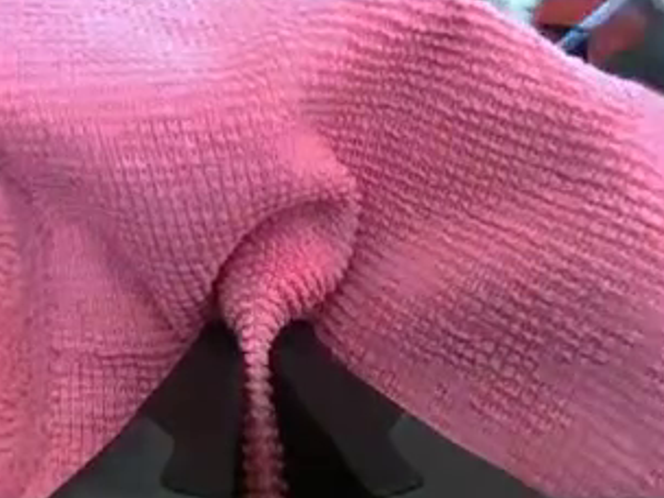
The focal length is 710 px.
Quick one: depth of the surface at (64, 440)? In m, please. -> 0.092 m.
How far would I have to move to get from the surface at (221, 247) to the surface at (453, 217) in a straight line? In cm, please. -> 3.1 cm.
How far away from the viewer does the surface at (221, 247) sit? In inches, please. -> 3.6 in.
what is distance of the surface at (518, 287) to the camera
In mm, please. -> 95 mm.
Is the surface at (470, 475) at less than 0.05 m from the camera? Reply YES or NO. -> NO.
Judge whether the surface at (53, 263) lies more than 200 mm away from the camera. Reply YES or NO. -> NO.
